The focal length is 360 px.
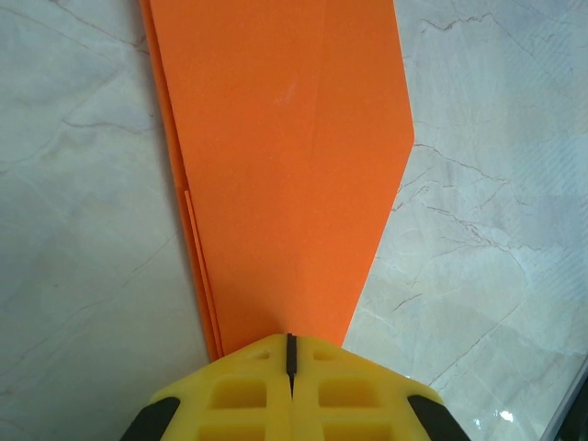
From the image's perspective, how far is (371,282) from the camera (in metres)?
0.120

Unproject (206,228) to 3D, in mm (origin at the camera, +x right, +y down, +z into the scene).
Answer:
(-18, 1, 80)

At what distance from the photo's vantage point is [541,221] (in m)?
0.226

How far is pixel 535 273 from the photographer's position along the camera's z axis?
0.715 ft

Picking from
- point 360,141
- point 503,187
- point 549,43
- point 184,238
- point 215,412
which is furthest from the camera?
point 549,43

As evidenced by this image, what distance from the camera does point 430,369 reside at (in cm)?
14.3

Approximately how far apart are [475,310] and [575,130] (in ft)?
0.670

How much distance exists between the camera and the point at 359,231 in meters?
0.113

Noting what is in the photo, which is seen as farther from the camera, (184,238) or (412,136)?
(412,136)

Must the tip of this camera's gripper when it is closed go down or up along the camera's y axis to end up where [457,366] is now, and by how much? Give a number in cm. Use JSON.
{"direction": "down", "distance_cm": 2.8}

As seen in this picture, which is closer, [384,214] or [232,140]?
[232,140]

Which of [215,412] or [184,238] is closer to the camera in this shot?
[215,412]

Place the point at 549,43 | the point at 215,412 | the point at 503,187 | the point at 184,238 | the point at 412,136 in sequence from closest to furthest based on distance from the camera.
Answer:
the point at 215,412, the point at 184,238, the point at 412,136, the point at 503,187, the point at 549,43

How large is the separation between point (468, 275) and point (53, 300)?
0.159m

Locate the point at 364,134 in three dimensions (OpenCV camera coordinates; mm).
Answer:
(24, -27, 113)

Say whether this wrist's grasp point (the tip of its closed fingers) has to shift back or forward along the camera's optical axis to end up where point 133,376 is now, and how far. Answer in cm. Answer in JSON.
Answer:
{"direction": "back", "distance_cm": 2.0}

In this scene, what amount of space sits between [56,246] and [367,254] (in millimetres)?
85

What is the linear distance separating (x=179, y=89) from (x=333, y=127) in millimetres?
46

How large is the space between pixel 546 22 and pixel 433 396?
0.274 meters

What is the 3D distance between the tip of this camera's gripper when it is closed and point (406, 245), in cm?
6.4

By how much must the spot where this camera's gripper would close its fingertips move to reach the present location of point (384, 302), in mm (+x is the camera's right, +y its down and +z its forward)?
(32, -7, 32)

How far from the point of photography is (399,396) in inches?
2.42

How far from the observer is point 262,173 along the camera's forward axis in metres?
0.088

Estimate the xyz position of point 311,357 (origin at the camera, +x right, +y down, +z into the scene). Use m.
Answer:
(0.005, 0.029, 0.078)

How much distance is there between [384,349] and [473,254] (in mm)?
74

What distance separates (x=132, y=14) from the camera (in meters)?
0.073

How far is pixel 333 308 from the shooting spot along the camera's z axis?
10.6cm
